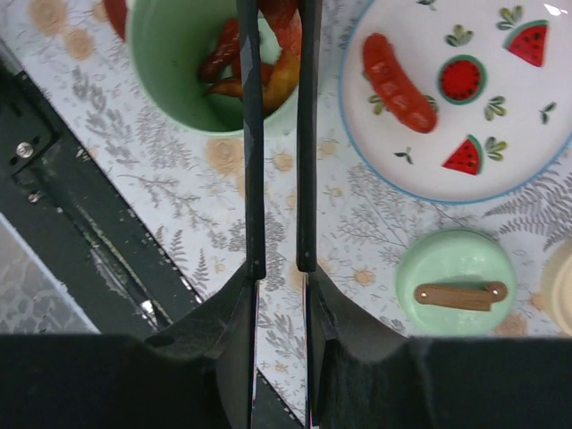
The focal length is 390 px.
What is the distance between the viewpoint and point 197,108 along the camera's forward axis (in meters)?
0.308

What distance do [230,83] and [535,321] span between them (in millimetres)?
369

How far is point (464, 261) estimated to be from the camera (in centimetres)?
35.0

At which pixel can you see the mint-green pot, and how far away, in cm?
(160, 54), 25.2 cm

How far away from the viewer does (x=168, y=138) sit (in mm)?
379

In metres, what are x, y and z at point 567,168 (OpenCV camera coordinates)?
(0.254, -0.042, 0.348)

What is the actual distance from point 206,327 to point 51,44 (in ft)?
1.334

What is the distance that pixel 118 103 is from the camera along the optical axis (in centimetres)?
37.7

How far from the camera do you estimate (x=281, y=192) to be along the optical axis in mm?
378

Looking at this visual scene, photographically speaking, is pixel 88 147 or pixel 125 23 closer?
pixel 125 23

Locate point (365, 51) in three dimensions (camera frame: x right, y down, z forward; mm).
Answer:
(65, -134, 319)

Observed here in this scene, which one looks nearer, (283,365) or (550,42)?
(550,42)

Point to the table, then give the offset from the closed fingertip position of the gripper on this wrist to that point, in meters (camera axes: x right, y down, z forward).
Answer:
(169,205), offset (-0.117, -0.030, 0.243)

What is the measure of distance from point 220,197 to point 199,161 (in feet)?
0.132

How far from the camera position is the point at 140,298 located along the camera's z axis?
414 mm

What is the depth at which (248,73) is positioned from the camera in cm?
12.6

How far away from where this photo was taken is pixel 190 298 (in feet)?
1.345

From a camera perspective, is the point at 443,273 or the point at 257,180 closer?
the point at 257,180

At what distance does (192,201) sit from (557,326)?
38.2cm
